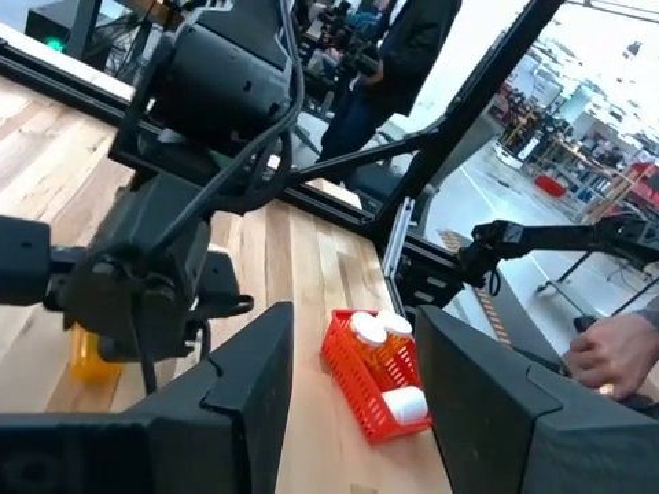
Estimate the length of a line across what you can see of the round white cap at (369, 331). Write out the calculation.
True size ≈ 4.7 cm
Edge pixels: (352, 314), (382, 344)
Size in the image = √((382 - 352)² + (344 - 314)²) = 42 px
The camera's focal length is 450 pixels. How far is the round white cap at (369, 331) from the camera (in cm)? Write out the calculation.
Depth = focal length × true size / size in the image = 450 × 4.7 / 42 = 50.4 cm
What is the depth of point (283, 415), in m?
0.09
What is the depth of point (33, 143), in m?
0.56
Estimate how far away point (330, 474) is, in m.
0.42
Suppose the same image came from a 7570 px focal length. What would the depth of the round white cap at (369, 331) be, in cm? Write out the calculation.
Depth = focal length × true size / size in the image = 7570 × 4.7 / 42 = 847.1 cm
